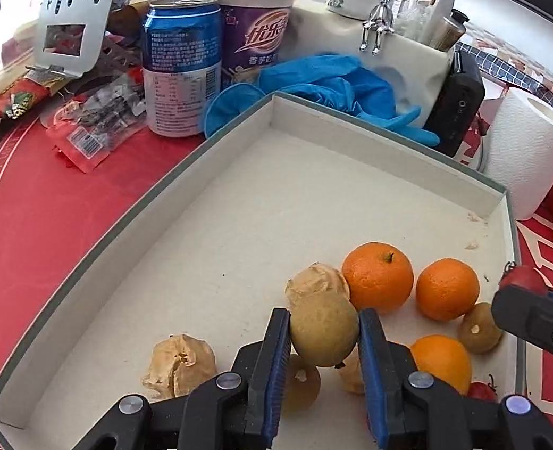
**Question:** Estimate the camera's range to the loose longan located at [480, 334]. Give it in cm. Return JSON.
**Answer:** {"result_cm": 13.8}

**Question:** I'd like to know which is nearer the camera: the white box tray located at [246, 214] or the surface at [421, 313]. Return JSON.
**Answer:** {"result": "surface at [421, 313]"}

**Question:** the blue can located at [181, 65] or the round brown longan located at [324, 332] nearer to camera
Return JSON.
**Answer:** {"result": "round brown longan"}

